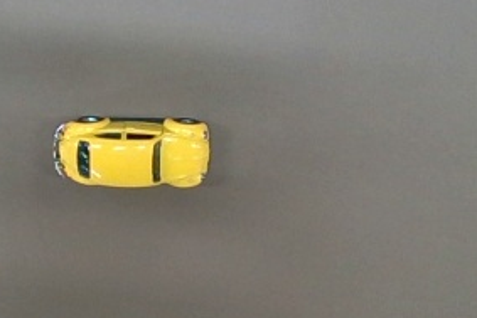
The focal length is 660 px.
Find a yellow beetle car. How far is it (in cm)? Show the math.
Pixel: (132, 153)
Edge pixels: (53, 152), (209, 152)
Apparent size = 209 − 53 = 156 px
Real size ≈ 10.9 cm
Depth = focal length × real size / apparent size = 660 × 10.9 / 156 = 46.1 cm
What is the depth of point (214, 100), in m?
0.468
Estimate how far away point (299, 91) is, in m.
0.467
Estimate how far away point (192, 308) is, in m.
0.510
